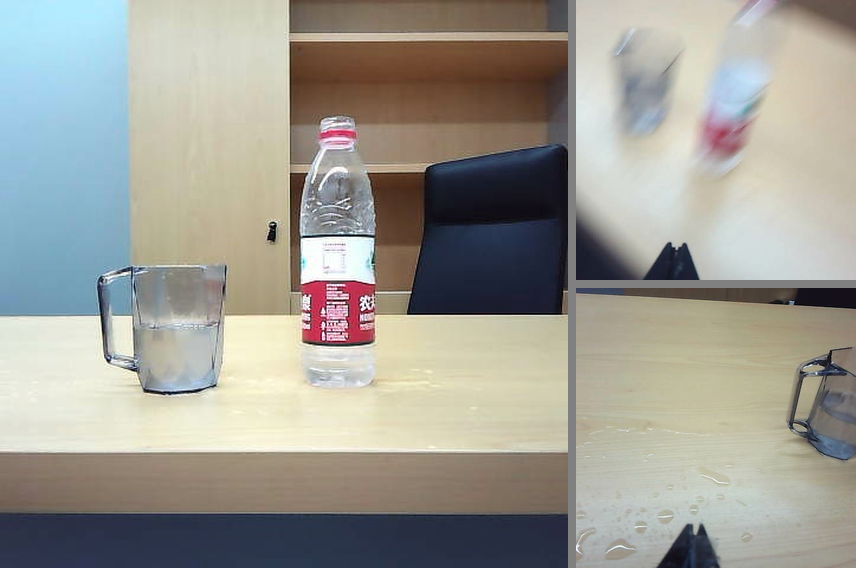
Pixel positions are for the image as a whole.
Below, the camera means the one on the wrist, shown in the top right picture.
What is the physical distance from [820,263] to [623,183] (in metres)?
0.245

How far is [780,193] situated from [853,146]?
0.605ft

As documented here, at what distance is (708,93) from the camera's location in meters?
0.523

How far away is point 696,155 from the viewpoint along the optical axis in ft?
1.352

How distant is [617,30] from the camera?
2.007 feet

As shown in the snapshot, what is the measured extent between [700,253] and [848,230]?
0.190 meters

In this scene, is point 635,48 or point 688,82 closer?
point 635,48

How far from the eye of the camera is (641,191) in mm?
353

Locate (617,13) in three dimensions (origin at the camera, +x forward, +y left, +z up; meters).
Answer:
(0.666, 0.224, 0.287)

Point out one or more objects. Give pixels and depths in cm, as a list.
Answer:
- bottle (737,96): 30.4 cm

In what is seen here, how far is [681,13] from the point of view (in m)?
0.730

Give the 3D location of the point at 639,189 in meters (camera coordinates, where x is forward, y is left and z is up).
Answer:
(0.355, 0.092, -0.060)

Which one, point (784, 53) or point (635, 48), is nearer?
point (635, 48)

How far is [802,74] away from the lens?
0.634 meters

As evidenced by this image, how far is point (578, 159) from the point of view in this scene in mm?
369

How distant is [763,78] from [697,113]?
0.194 metres

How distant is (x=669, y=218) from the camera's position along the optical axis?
33.6 cm

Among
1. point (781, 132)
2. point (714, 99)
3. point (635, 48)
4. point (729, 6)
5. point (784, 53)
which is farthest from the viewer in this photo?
point (729, 6)
